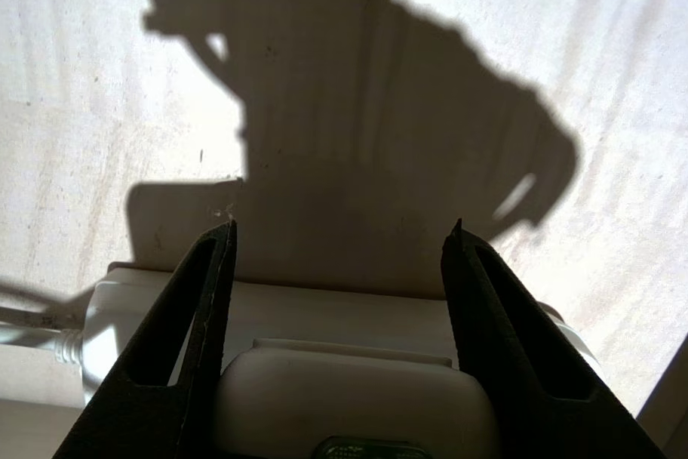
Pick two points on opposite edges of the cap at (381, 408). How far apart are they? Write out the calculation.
Physical size ≈ 4.5 cm
Opposite edges: (217, 395), (493, 417)
Size in the image = √((493 - 217)² + (417 - 395)²) = 277 px
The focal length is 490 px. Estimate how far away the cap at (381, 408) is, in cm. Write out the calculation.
Depth = focal length × physical size / size in the image = 490 × 4.5 / 277 = 8.0 cm
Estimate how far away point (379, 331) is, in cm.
15.8
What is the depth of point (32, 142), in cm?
14.9
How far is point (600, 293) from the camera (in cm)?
17.7
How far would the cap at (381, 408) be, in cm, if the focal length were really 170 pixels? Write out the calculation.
Depth = focal length × physical size / size in the image = 170 × 4.5 / 277 = 2.8 cm
